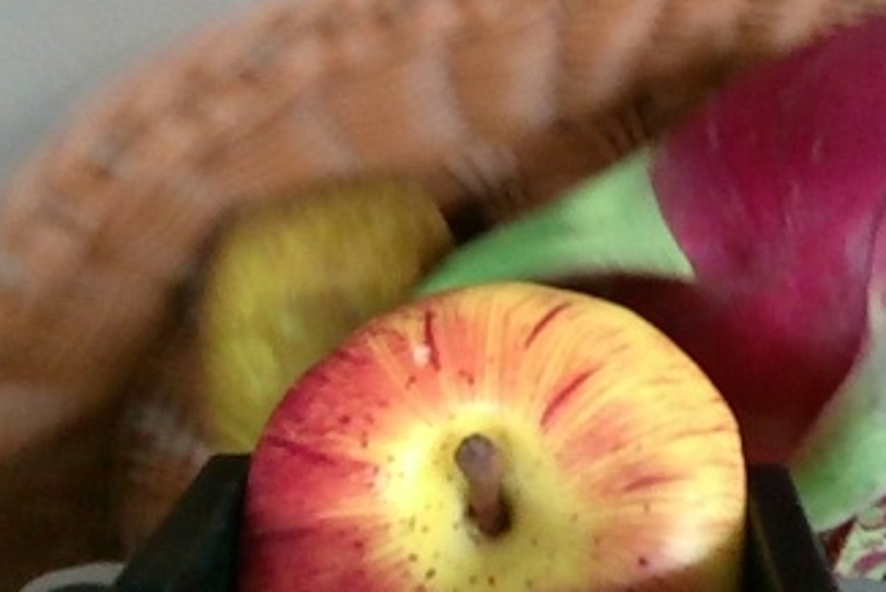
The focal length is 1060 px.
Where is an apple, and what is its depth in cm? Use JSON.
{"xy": [492, 541], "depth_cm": 12.3}
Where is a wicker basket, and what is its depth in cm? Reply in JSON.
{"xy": [20, 435], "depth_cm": 19.4}
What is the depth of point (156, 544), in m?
0.128
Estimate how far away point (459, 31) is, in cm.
20.6
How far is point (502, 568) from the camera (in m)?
0.121
